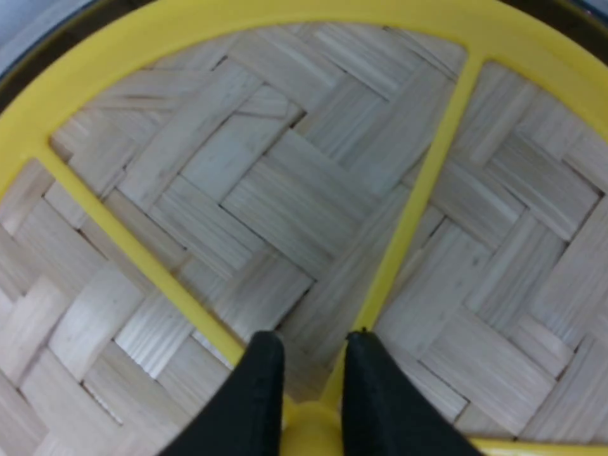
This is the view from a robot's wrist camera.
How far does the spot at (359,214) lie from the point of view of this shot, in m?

Looks like 0.143 metres.

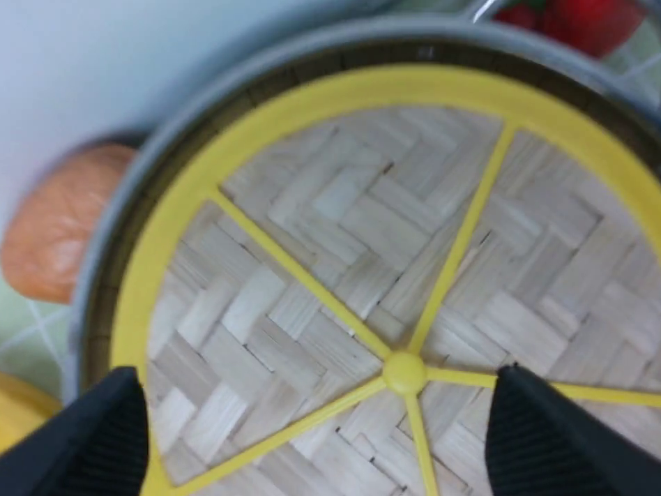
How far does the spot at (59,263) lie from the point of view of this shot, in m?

Looks like 0.290 metres.

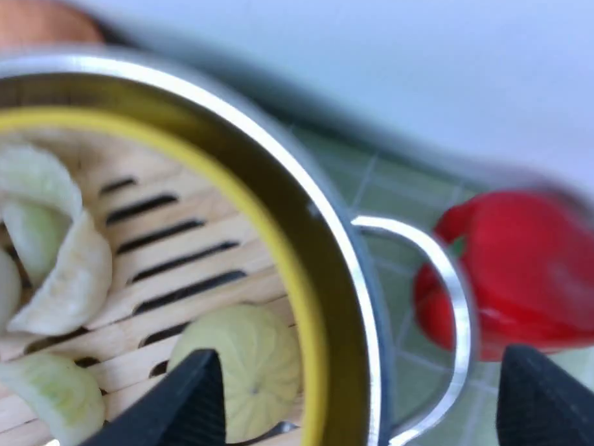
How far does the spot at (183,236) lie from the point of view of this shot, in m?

Looks like 0.244 metres.

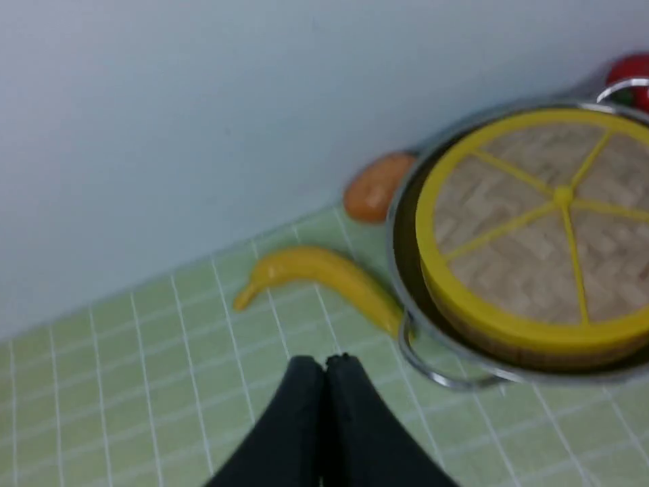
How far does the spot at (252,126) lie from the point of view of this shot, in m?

Looks like 0.474 metres.

